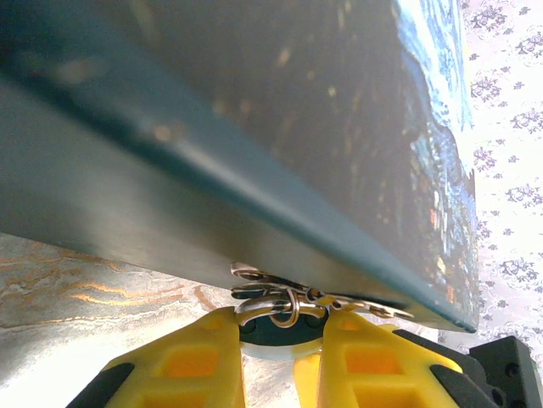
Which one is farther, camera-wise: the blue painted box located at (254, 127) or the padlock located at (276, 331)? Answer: The padlock sits farther back.
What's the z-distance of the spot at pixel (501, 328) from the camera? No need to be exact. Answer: Approximately 53cm.
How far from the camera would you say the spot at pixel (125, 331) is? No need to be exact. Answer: About 11cm.
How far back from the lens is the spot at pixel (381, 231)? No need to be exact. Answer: 6cm or so.
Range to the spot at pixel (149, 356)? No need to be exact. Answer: 7cm, roughly.
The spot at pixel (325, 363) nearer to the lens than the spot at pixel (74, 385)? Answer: Yes.
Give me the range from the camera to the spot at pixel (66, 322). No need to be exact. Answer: I'd say 9cm.
